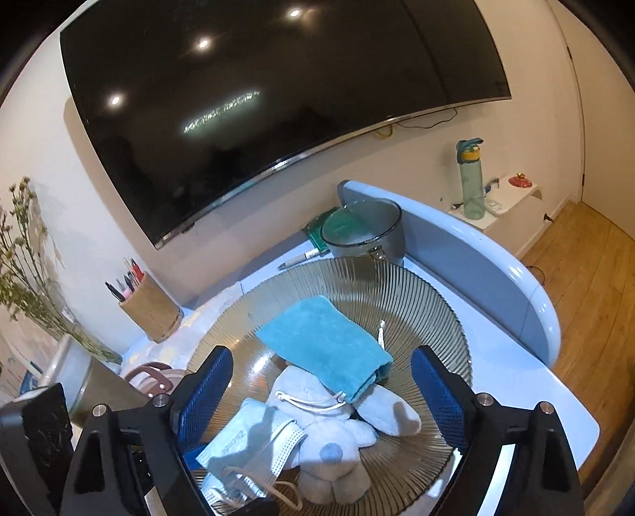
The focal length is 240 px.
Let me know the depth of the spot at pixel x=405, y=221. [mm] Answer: 296
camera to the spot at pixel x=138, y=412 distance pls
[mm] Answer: 55
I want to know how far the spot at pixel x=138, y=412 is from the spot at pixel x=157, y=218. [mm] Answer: 340
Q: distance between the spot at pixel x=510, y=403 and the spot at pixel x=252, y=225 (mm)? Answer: 502
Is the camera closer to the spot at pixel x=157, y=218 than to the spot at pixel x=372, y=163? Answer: Yes.
